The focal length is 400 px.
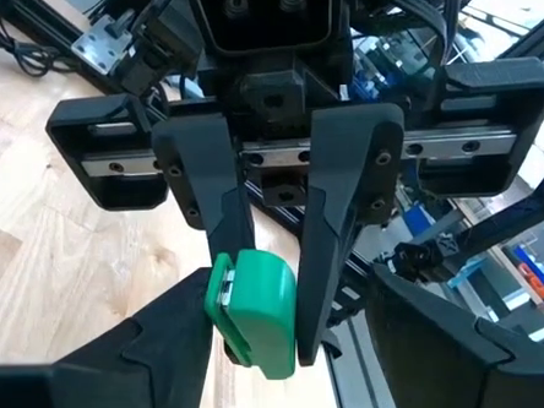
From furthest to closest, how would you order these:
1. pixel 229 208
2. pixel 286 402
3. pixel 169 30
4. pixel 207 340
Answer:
1. pixel 169 30
2. pixel 286 402
3. pixel 229 208
4. pixel 207 340

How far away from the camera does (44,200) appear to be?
1.053ft

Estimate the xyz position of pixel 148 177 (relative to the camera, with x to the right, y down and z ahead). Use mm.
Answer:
(-60, -13, 189)

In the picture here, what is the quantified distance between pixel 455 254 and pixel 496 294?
3.15 metres

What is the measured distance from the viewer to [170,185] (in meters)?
0.15

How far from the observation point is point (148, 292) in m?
0.34

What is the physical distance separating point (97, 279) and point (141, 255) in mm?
61

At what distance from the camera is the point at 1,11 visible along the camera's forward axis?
1.412 ft

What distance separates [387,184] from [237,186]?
0.183ft

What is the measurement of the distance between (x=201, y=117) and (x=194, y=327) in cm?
8.1

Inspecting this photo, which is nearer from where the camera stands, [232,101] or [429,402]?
[429,402]

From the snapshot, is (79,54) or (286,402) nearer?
(286,402)

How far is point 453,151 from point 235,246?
93 mm

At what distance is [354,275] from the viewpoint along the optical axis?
0.75m

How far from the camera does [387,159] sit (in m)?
0.14

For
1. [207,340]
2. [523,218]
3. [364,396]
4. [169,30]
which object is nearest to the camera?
[207,340]

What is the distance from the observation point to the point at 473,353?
0.06m

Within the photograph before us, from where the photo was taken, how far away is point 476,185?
0.17 m

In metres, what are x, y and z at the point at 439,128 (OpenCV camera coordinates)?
(0.063, -0.029, 0.154)

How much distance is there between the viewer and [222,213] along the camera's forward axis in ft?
0.42

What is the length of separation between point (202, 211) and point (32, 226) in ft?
0.76

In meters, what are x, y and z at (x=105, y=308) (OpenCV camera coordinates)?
(-0.130, 0.081, 0.300)

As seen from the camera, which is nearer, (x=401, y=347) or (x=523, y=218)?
(x=401, y=347)
